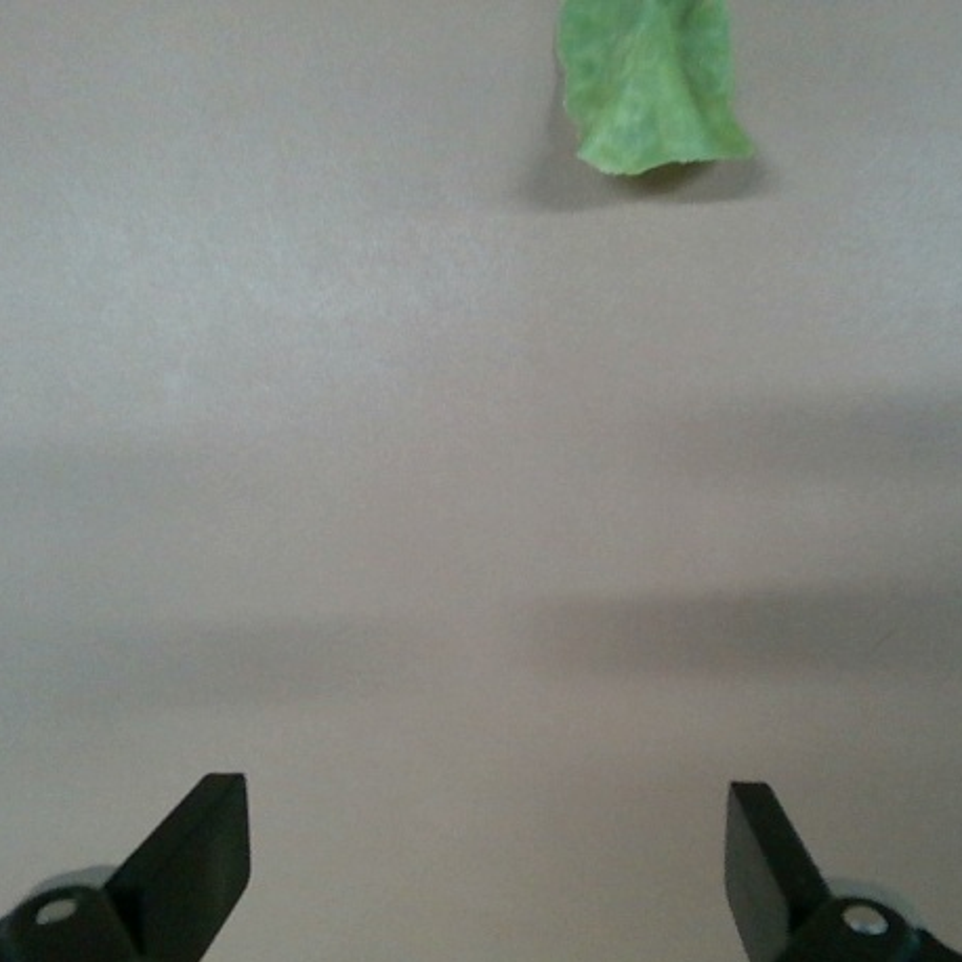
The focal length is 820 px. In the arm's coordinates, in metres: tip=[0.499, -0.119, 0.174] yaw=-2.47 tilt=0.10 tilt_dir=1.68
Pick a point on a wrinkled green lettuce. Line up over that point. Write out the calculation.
Wrinkled green lettuce: at (647, 68)
Where the gripper would land: (537, 588)
Error right in the image ≈ 0.041 m
Error up in the image ≈ 0.186 m
Image right, in the arm's axes = (cos(yaw), sin(yaw)) = (cos(-2.47), sin(-2.47)) = (-0.783, -0.622)
Image up, in the arm's axes = (-sin(yaw), cos(yaw)) = (0.622, -0.783)
Move = error right × image right + error up × image up = 0.041 × (-0.783, -0.622) + 0.186 × (0.622, -0.783) = (0.084, -0.171) m
Goal = tip + move = (0.499, -0.119) + (0.084, -0.171) = (0.583, -0.290) m
Distance to move = √(0.084² + (-0.171)²) = 0.191 m
Lined up before the move (within 0.02 m)? 0.191 ≥ 0.02, so no
